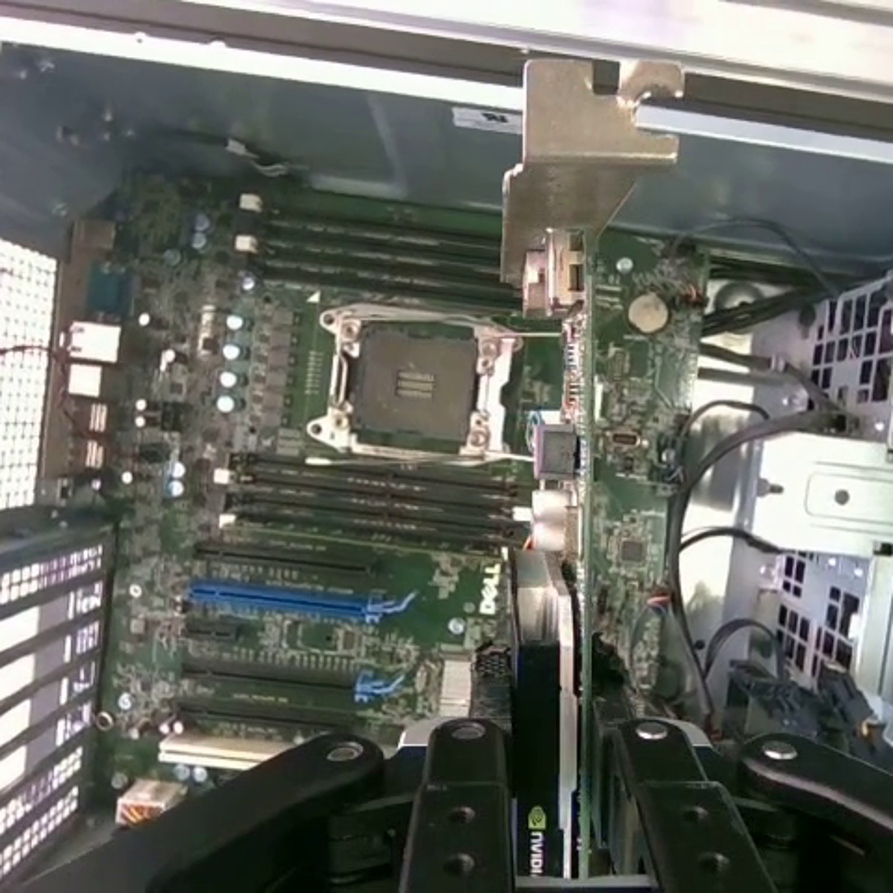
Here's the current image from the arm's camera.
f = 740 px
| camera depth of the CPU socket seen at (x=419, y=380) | 37.2 centimetres. |
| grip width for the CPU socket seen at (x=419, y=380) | 8.6 centimetres. |
